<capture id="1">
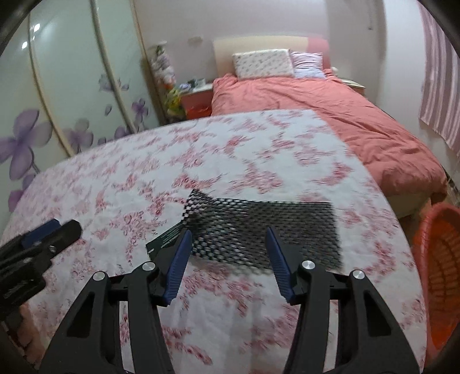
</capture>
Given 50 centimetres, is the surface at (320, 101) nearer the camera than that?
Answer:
Nope.
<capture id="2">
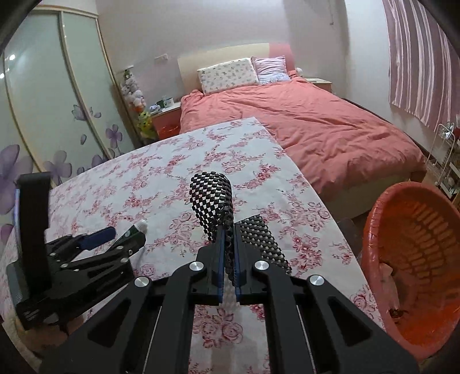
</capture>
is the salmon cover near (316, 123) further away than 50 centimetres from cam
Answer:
Yep.
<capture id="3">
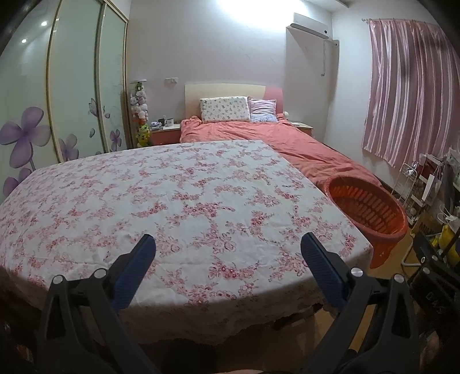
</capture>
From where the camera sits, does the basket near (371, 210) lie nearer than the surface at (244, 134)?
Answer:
Yep.
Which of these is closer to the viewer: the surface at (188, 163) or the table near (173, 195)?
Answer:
The table near (173, 195).
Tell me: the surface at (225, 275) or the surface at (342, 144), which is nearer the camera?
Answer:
The surface at (225, 275).
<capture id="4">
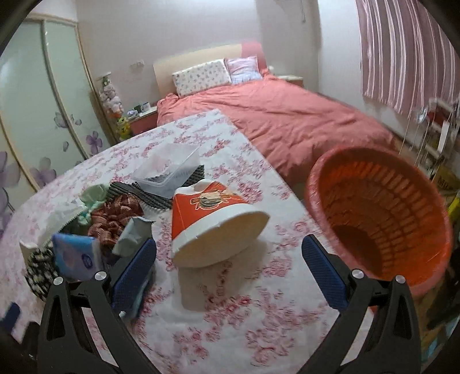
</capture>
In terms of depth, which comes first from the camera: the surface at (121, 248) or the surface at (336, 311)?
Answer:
The surface at (336, 311).
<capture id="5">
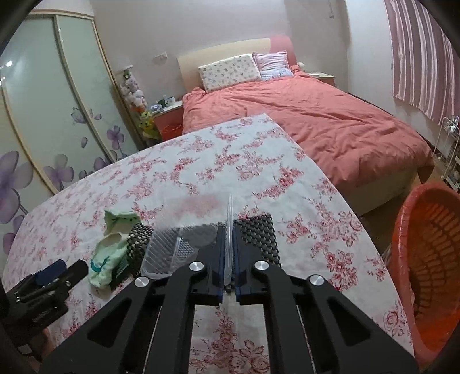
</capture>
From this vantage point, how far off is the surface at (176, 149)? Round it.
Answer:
34 centimetres.
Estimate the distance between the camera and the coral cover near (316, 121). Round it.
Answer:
83 centimetres.
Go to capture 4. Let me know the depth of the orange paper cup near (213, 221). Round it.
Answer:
13 centimetres.
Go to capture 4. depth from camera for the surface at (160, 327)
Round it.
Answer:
11 centimetres.
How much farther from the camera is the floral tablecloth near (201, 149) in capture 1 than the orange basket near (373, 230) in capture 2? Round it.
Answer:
14 centimetres.
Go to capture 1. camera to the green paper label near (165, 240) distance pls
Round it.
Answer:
17 centimetres.
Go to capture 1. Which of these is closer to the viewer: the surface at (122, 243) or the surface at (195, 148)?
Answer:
The surface at (122, 243).
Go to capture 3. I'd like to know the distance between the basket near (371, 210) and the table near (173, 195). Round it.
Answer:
59 centimetres.
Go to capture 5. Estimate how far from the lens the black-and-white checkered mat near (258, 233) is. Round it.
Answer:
17 centimetres.
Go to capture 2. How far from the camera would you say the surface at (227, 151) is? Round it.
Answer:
31 centimetres.
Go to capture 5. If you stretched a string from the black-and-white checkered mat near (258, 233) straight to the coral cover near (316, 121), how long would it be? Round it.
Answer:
89 centimetres.
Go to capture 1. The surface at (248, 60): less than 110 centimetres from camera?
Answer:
Nope.
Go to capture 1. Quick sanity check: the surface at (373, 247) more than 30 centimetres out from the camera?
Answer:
Nope.
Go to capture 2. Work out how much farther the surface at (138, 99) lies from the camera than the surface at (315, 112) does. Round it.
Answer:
77 centimetres.
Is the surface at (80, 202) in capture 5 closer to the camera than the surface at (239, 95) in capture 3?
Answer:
Yep.
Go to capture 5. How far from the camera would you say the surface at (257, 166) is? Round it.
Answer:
24 centimetres.
